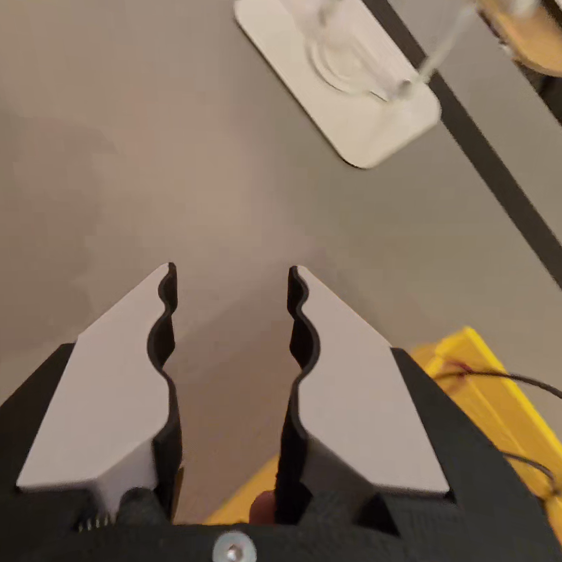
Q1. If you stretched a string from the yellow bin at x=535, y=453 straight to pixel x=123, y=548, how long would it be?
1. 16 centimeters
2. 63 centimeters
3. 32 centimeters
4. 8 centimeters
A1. 3.

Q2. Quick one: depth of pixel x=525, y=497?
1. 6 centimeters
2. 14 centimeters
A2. 1.

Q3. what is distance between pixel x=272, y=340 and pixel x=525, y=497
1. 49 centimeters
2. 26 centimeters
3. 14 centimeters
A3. 2.

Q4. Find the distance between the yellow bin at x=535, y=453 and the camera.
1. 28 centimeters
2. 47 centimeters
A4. 1.

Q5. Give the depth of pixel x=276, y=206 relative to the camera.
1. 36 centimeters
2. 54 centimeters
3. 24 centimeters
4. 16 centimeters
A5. 1.

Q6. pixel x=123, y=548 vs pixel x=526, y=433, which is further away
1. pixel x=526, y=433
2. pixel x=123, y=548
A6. 1.

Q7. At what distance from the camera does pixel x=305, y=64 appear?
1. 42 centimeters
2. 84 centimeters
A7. 1.

